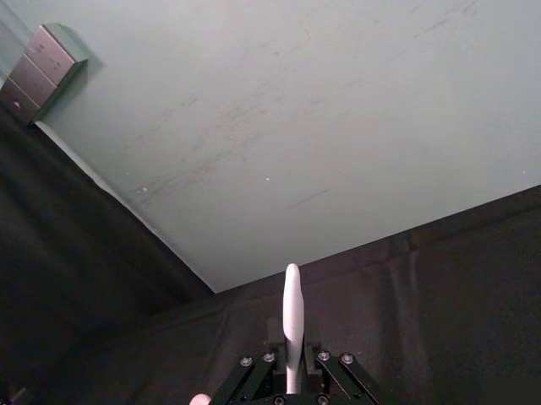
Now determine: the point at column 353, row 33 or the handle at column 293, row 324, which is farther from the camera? The point at column 353, row 33
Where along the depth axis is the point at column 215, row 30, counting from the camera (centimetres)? 63.1 centimetres
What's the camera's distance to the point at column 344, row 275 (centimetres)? 41.9 centimetres
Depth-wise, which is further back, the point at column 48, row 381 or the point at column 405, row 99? The point at column 48, row 381
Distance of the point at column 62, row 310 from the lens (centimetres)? 85.6 centimetres
